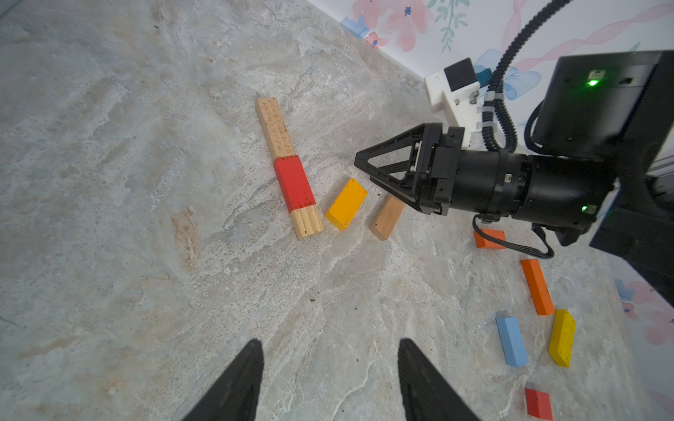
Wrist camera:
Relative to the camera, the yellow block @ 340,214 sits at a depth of 277 mm.
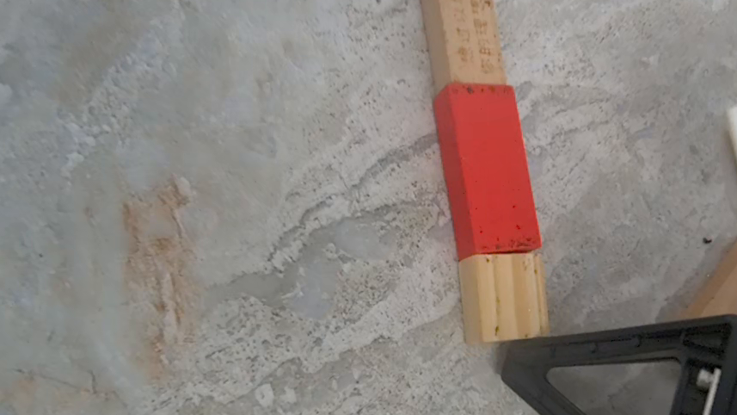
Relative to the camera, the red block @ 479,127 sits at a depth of 209 mm.
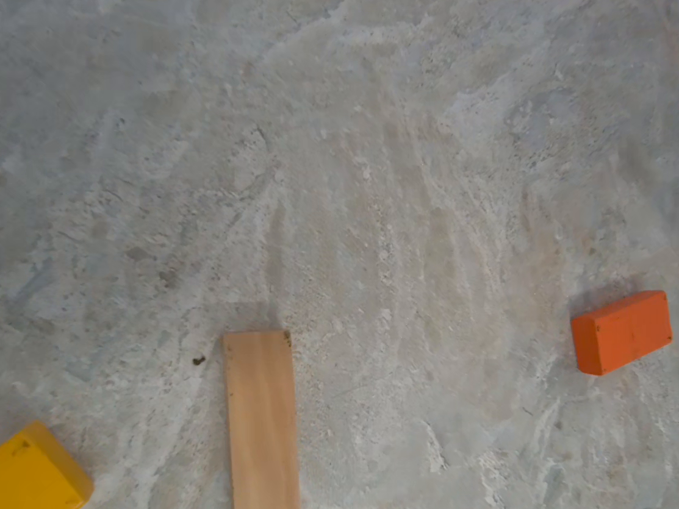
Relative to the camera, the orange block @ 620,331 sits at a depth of 222 mm.
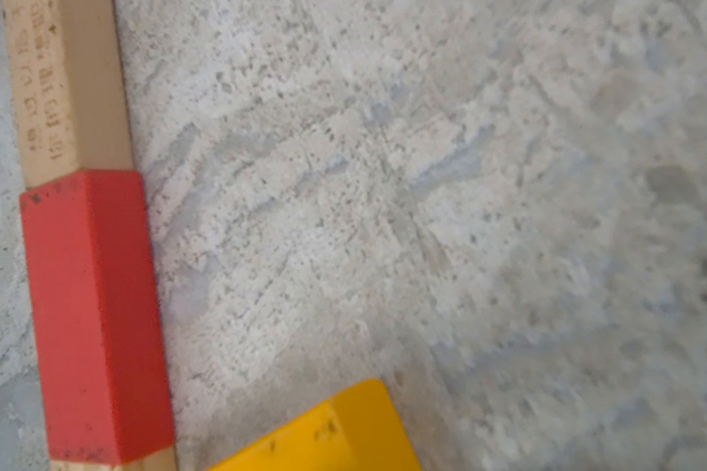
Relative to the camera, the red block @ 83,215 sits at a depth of 130 mm.
